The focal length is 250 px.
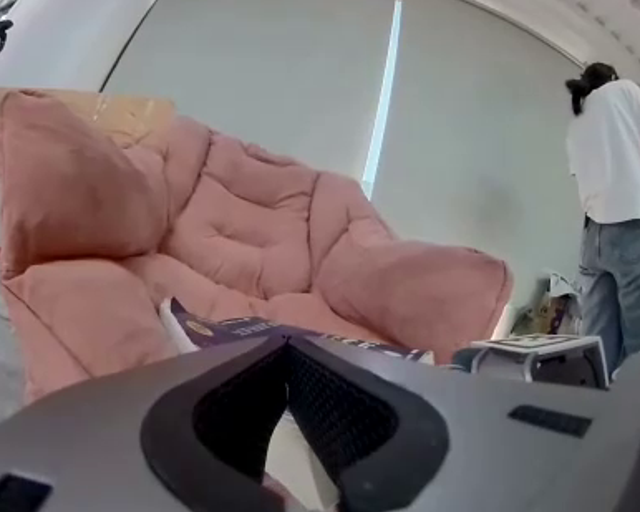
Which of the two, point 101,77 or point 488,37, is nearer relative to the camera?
point 101,77

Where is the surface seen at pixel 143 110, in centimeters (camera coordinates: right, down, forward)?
(-72.3, -59.1, 76.1)

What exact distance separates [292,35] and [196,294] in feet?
4.686

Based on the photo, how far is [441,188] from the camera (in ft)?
3.591

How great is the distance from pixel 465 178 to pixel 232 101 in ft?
3.931

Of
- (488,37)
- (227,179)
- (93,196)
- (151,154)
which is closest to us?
(93,196)

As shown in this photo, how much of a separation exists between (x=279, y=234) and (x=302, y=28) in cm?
126.1

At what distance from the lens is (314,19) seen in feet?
3.415

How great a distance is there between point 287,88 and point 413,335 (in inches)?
47.54

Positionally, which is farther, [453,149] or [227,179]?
[453,149]

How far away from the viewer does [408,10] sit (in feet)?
3.523

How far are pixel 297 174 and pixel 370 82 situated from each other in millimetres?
776

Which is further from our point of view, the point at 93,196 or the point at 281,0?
the point at 281,0

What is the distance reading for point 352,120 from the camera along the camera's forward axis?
1065mm

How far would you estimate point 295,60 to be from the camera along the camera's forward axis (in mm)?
1041

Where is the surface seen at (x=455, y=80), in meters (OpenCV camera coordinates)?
(0.774, -0.917, 1.096)

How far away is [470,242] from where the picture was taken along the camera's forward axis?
1.104 m

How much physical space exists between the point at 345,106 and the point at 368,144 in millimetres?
223

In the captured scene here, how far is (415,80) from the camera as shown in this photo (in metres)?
1.081

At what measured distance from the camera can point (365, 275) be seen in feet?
1.273

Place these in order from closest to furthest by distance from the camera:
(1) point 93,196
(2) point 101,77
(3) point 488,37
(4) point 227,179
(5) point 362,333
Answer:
(1) point 93,196 < (5) point 362,333 < (4) point 227,179 < (2) point 101,77 < (3) point 488,37

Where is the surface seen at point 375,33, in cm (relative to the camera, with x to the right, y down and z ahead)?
(35.6, -121.1, 106.4)

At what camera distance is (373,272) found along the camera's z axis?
37.4 centimetres
